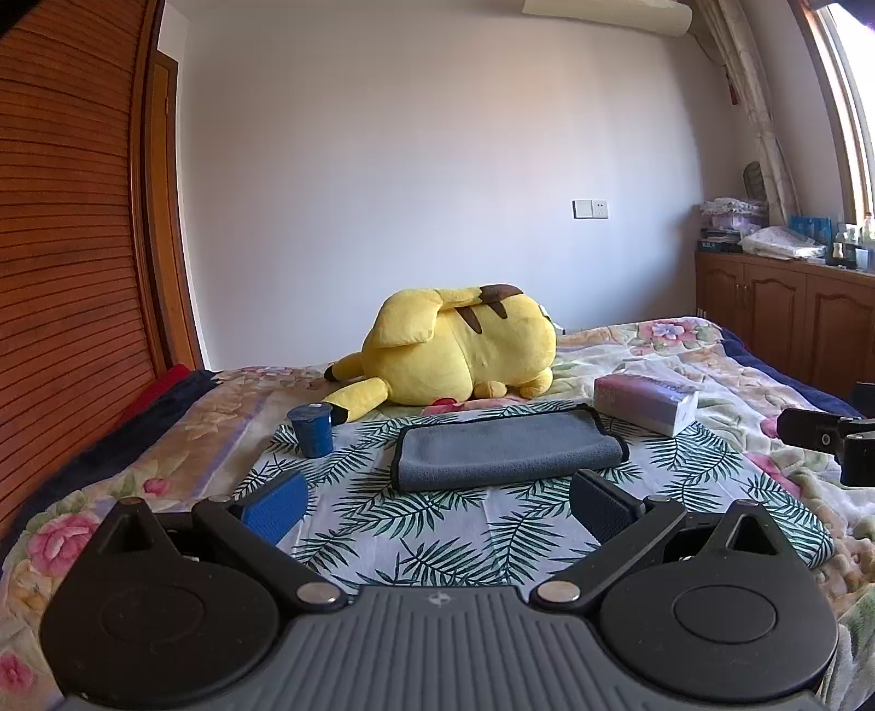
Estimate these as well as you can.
Give me the width of the small blue cup, please. Roughly is fine. Reply in plain English.

Side to side, the width of the small blue cup is about 58mm.

How far is the tissue pack from where the picture was taken? Roughly is fine. Reply in plain English.

Along the camera's viewing axis, the tissue pack is 544mm out.

Distance of the towel from the lens? Roughly is fine. Reply in plain English.

From the look of it, the towel is 526mm from the camera.

Which is nearer in depth, the small blue cup or the leaf-print cloth? Reply in plain English.

Between the small blue cup and the leaf-print cloth, the one more in the foreground is the leaf-print cloth.

In three-dimensional space, how far apart are the towel located at column 505, row 449 and the tissue pack located at column 646, row 402? Roughly is fine. Reply in plain English.

The 3D distance between the towel and the tissue pack comes to 224mm.

